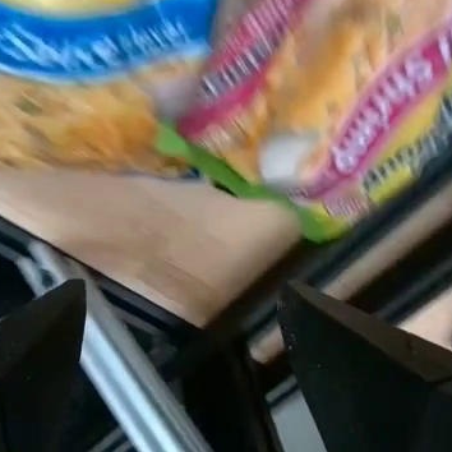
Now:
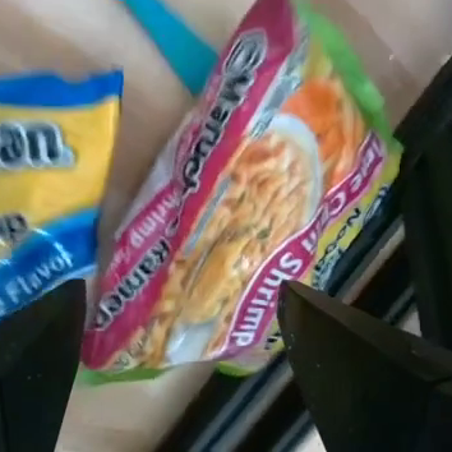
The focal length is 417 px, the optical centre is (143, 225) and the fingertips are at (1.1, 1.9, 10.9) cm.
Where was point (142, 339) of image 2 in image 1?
[241, 117]
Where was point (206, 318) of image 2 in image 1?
[307, 125]
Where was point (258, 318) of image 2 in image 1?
[366, 137]
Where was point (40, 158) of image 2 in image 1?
out of view
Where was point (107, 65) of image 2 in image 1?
out of view
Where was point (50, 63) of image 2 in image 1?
out of view
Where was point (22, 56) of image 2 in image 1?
out of view
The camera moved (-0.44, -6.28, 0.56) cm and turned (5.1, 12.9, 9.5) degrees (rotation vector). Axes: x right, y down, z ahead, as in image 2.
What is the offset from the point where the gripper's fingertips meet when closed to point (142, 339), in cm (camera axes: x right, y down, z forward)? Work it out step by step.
Match in image 1: (241, 117)
Lens distortion: small
With the camera's turn undone = (241, 117) rotated by (-5.1, -12.9, -9.5) degrees = (130, 151)
Disparity in y = 151 − 339 = -188 px
Pixels from centre = 151 − 225 = -74 px
Depth = (focal length × move down − pixels from centre × move ahead) / disparity = (417 × (-6.28) − (-74) × 0.56) / (-188) = (-2618.76 − (-41.44)) / (-188) = -2577.32 / (-188) = 13.7 cm
Right of the camera = (x − centre x) × depth / focal length = (142 − 143) × 13.7 / 417 = 0.0 cm
Down from the camera = (y − centre y) × depth / focal length = (339 − 225) × 13.7 / 417 = 3.7 cm
Offset = (right, down, depth) − fingertips = (0.0, 3.7, 13.7) − (1.1, 1.9, 10.9) = (-1.1, 1.8, 2.8) cm
Between the fingers? no
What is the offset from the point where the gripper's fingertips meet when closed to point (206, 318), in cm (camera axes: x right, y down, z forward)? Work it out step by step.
Match in image 1: (307, 125)
Lens distortion: small
With the camera's turn undone = (307, 125) rotated by (-5.1, -12.9, -9.5) degrees = (190, 152)
Disparity in y = 152 − 318 = -166 px
Pixels from centre = 152 − 225 = -73 px
Depth = (focal length × move down − pixels from centre × move ahead) / disparity = (417 × (-6.28) − (-73) × 0.56) / (-166) = (-2618.76 − (-40.88)) / (-166) = -2577.88 / (-166) = 15.5 cm
Right of the camera = (x − centre x) × depth / focal length = (206 − 143) × 15.5 / 417 = 2.3 cm
Down from the camera = (y − centre y) × depth / focal length = (318 − 225) × 15.5 / 417 = 3.5 cm
Offset = (right, down, depth) − fingertips = (2.3, 3.5, 15.5) − (1.1, 1.9, 10.9) = (1.2, 1.6, 4.6) cm
Between the fingers? no
